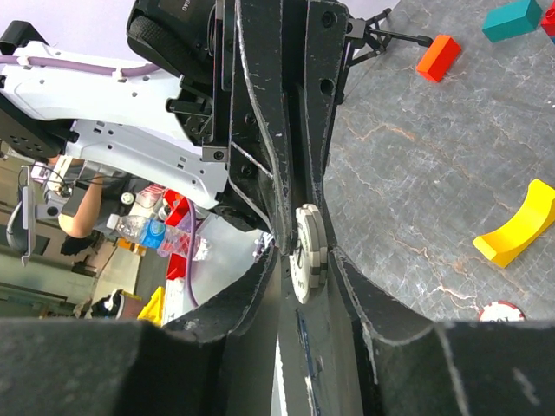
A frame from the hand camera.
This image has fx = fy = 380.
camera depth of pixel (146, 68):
13.6 inches
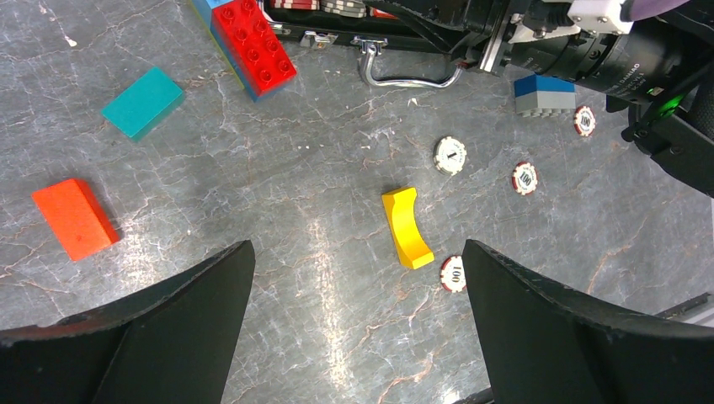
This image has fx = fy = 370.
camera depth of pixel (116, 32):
10.6 inches
